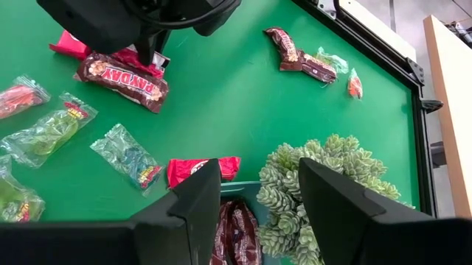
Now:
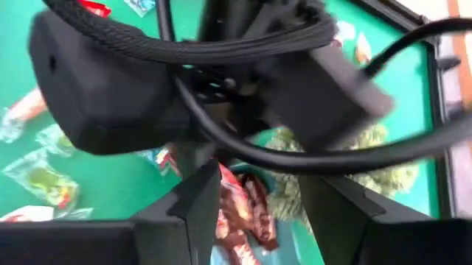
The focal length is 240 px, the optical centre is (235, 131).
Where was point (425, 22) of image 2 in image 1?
[411, 65]
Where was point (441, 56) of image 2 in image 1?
[425, 98]
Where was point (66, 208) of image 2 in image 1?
hidden
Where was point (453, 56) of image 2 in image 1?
[436, 101]
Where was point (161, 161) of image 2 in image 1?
[144, 180]
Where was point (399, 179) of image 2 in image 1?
hidden
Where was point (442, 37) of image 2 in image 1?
[425, 81]
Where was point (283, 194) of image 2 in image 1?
[276, 227]
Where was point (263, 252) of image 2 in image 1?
out of view
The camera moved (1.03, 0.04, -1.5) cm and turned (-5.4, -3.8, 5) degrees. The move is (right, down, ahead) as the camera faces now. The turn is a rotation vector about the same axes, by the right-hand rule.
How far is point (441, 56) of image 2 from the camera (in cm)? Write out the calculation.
Same point in image 1: (425, 98)
Lens distortion: small
Without the rotation = (425, 98) rotated by (5.4, 3.8, -5) degrees = (452, 53)
Shift in x = 452 - 441 = 11 px
Pixels from centre = 452 - 235 = 217 px
Depth = (focal length · move right - pixels from centre · move ahead) / shift = (240 · 1.03 - 217 · (-1.5)) / 11 = (247.2 - (-325.5)) / 11 = 572.7 / 11 = 52.1 cm
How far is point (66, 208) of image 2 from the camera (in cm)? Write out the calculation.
Same point in image 1: hidden, so can't triangulate
Depth by eye ≈ 23.3 cm
